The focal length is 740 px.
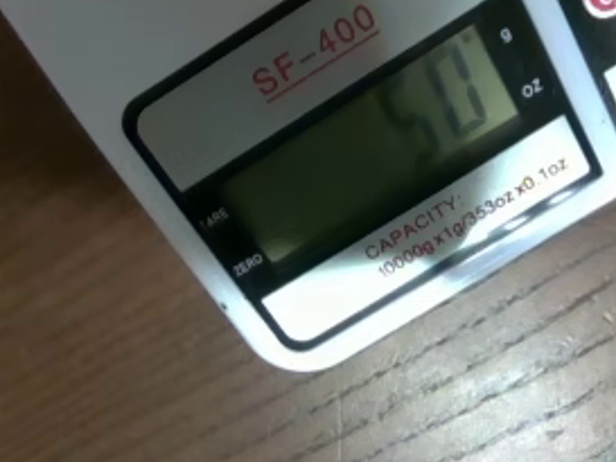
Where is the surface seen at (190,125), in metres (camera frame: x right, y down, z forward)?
(-0.020, -0.018, 0.127)

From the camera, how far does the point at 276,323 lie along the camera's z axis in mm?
139

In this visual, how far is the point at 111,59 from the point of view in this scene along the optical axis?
0.404 ft

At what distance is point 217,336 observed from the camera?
158 millimetres

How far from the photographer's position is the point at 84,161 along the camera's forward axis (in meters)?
0.149

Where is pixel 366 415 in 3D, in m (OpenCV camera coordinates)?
(0.013, 0.042, 0.162)

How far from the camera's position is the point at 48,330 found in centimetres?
15.8

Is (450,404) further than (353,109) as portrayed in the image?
Yes

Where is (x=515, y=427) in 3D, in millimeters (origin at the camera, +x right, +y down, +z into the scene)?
(48, 45, 163)

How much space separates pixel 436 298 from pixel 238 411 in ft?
0.175

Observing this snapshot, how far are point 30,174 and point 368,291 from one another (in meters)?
0.072

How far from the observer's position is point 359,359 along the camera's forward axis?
0.160 metres

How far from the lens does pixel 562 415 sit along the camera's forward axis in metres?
0.163

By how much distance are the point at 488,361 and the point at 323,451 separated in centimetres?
4.2

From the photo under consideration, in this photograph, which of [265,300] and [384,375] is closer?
[265,300]

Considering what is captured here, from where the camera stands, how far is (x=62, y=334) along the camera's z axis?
6.21 inches

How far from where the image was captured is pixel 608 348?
159 millimetres

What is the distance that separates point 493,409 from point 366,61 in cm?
8.4

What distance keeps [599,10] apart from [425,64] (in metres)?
0.031

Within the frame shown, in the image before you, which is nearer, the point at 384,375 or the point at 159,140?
the point at 159,140
